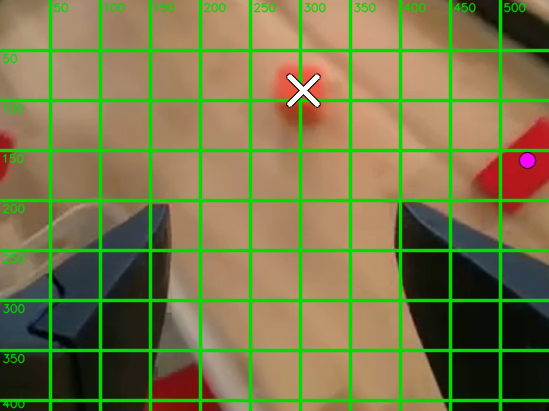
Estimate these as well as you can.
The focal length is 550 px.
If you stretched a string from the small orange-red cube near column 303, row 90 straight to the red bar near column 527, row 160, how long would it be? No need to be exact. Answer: 6 inches
